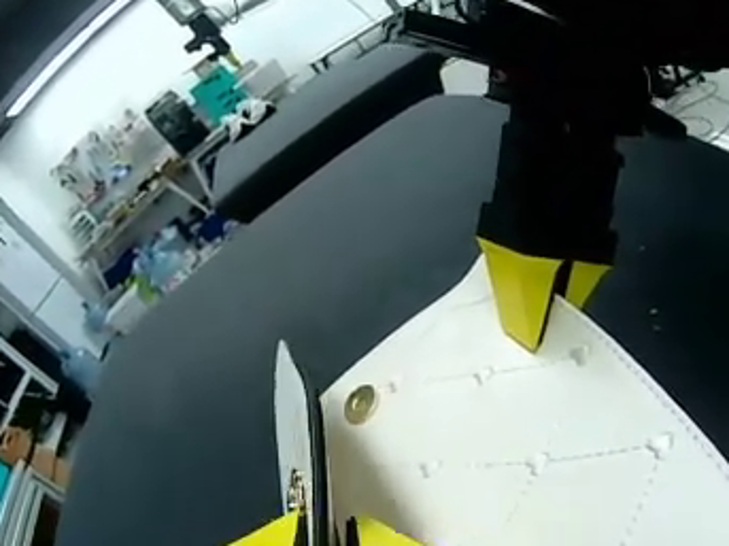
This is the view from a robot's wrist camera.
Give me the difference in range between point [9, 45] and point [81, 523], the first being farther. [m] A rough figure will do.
2.8 metres.
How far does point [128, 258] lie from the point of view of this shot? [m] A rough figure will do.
4.1 metres.
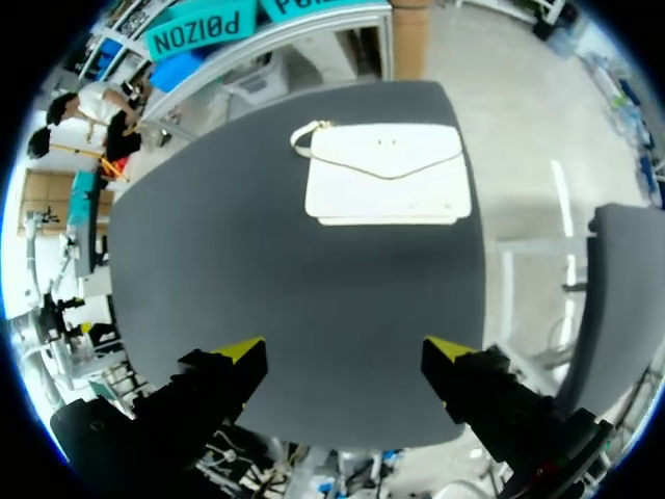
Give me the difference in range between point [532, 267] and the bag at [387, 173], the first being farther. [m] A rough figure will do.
0.6 metres.
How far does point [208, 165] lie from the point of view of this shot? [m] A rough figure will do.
0.4 metres.
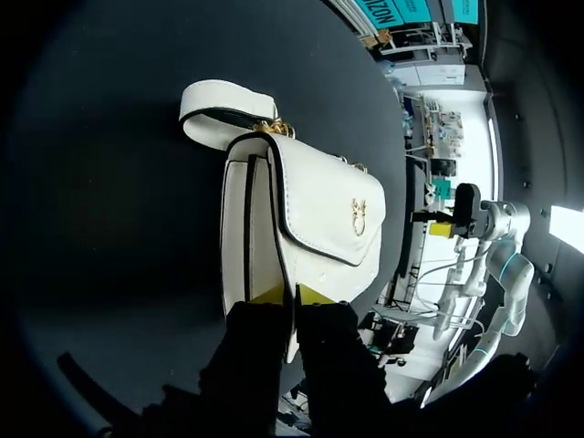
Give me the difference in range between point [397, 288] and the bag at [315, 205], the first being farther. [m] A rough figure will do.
4.0 metres.
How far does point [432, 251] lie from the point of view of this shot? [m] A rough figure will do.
3.7 metres.
